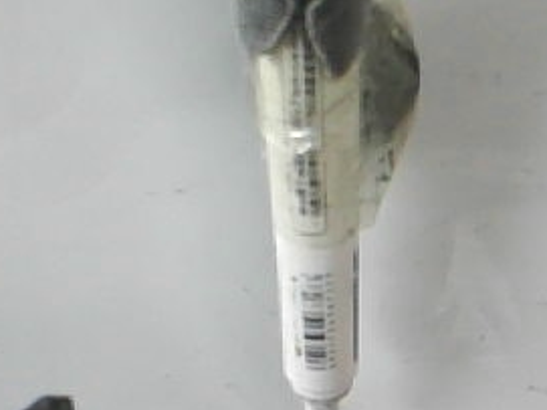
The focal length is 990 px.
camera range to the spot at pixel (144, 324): 211 millimetres
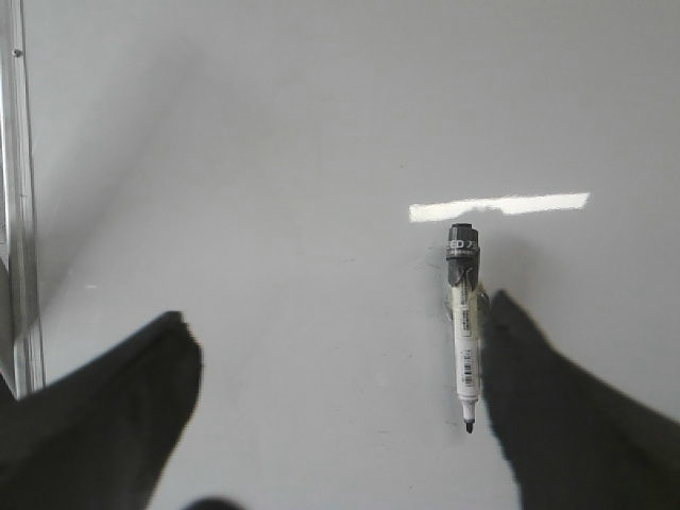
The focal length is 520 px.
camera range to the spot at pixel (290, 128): 379 millimetres
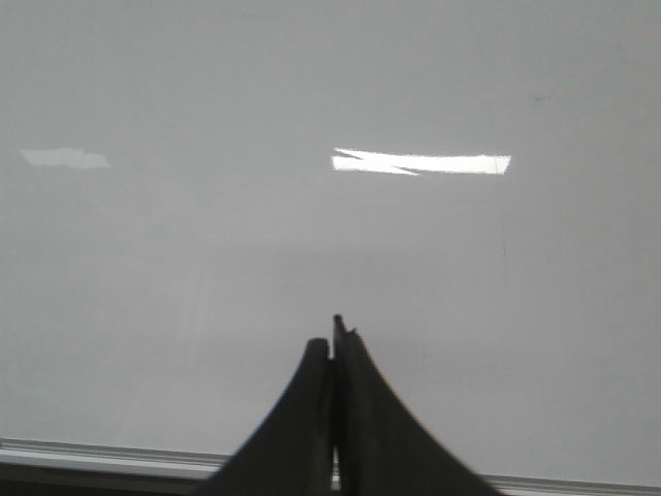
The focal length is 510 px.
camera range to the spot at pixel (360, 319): 343 millimetres
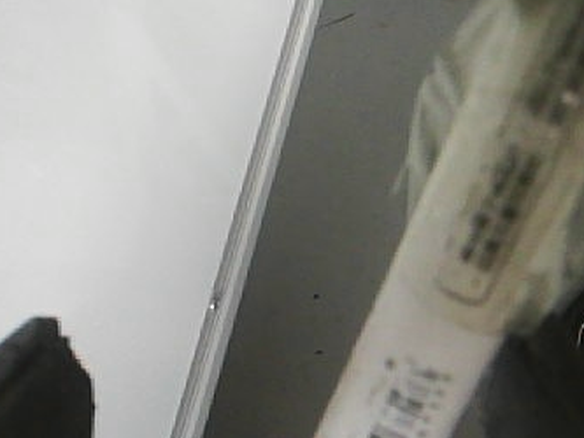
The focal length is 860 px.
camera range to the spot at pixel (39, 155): 323 millimetres
